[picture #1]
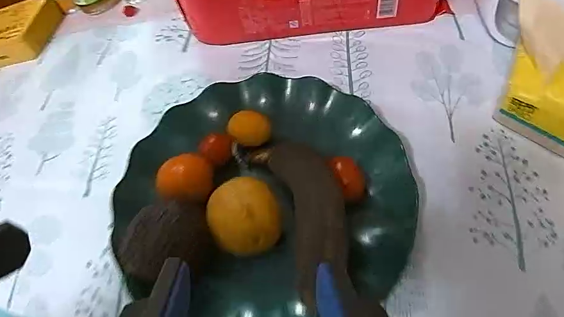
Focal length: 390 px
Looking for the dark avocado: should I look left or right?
Left
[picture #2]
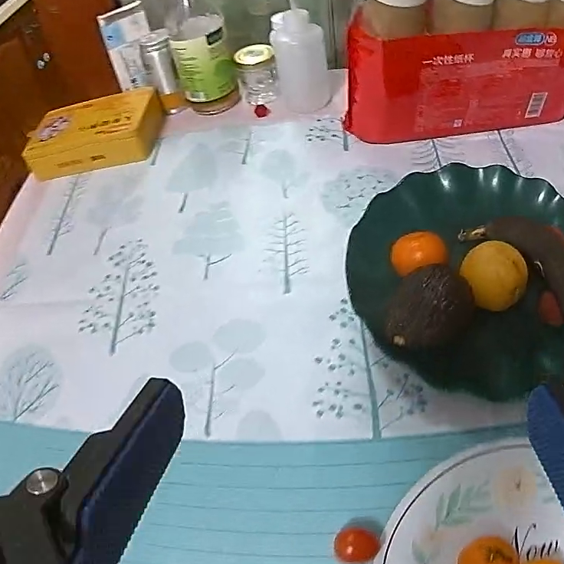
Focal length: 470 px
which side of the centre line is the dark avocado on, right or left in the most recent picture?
Right
